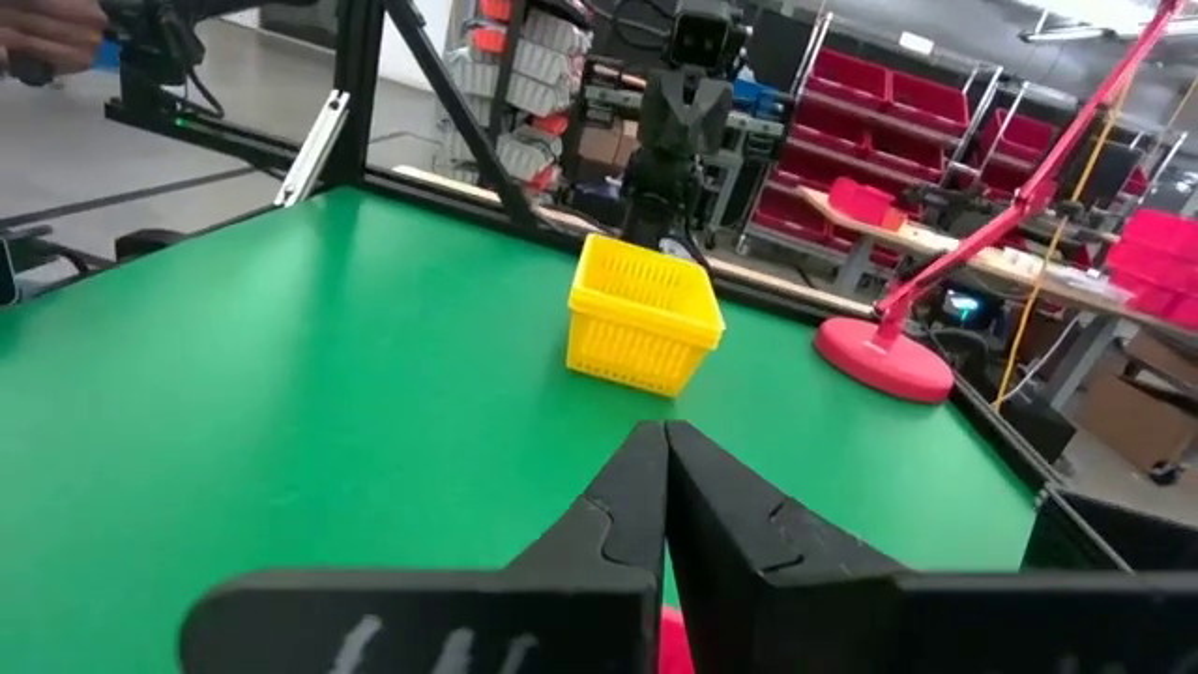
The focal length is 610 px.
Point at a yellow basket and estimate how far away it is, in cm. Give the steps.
Pixel: (642, 315)
Edges: (569, 297), (720, 342)
Size in pixels = √((720 - 569)² + (342 - 297)²) = 158 px
Actual size ≈ 11.0 cm
Depth = focal length · actual size / size in pixels = 610 · 11.0 / 158 = 42.5 cm
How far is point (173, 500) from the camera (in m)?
0.26
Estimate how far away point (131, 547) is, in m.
0.23
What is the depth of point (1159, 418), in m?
2.83
